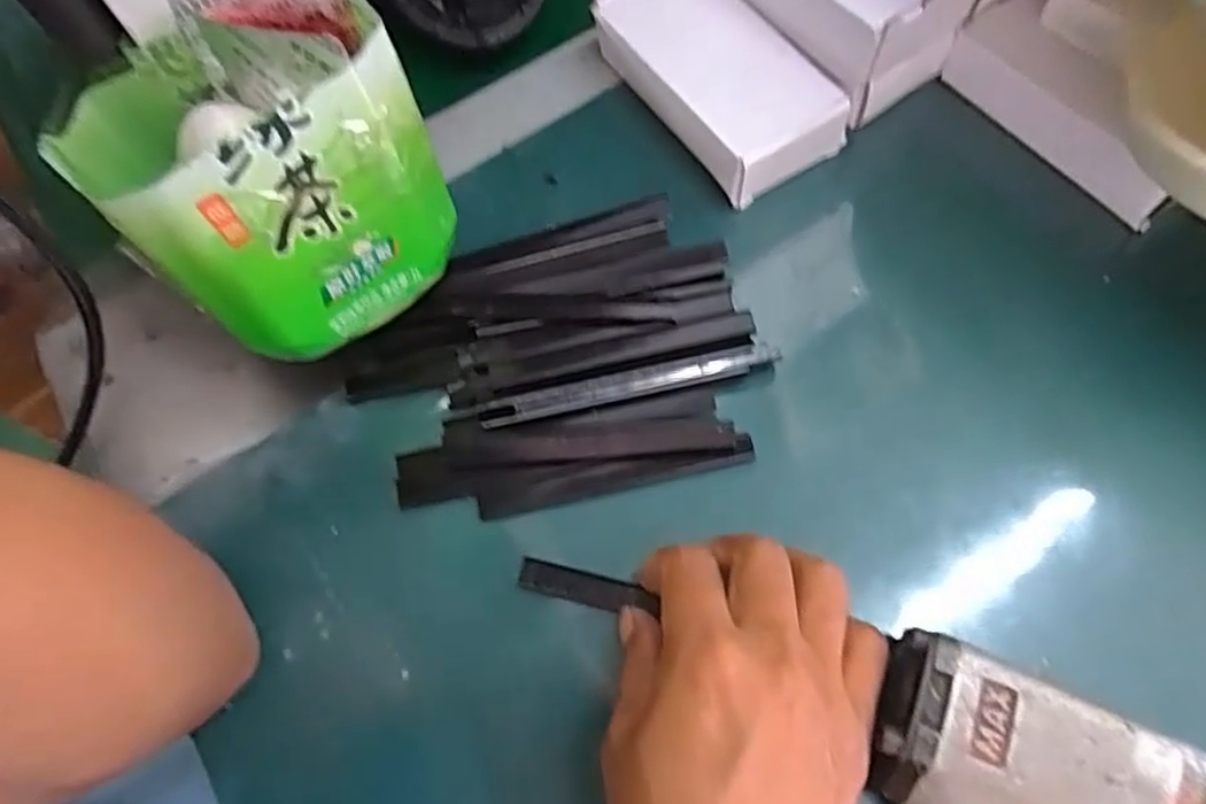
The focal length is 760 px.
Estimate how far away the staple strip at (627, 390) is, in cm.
31.1
